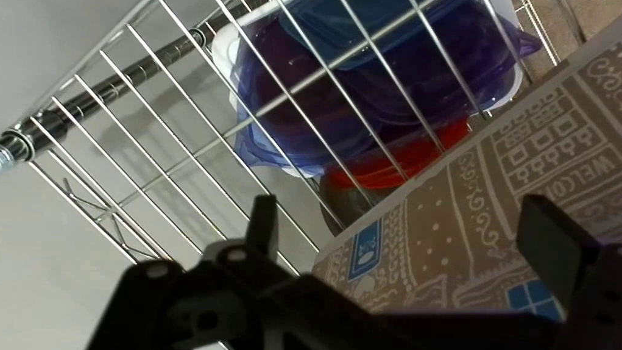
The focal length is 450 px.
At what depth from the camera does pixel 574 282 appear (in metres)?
0.13

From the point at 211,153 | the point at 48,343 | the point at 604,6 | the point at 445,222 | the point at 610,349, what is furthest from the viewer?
the point at 604,6

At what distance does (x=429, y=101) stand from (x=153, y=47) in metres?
0.56

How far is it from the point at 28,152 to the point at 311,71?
10.25 inches

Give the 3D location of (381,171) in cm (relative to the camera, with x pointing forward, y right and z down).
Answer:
(46.3, 7.3, -0.4)

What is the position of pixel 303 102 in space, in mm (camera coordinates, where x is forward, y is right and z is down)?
(461, -8, -75)

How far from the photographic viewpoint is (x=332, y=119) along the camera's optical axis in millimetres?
438

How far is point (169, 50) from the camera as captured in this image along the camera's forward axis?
52.9 centimetres

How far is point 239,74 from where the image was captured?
503 mm

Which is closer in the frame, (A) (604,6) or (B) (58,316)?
(B) (58,316)

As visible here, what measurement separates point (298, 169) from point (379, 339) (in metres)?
0.40

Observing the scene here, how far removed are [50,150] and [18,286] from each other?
0.511 ft

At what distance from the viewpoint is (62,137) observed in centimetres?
37.0

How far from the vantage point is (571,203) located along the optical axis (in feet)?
0.58

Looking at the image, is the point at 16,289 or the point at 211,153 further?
the point at 211,153

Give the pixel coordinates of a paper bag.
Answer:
(533, 167)

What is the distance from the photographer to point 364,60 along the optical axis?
0.38 m

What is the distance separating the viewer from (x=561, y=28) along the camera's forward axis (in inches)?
44.97
